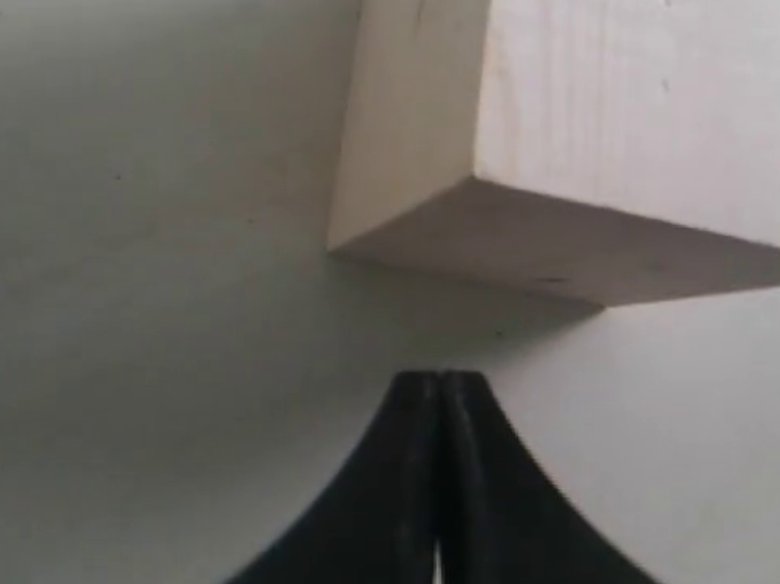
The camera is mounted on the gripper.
### Distance between end-effector fingertips and the wood cube at (618, 103)?
Distance is 5.6 cm.

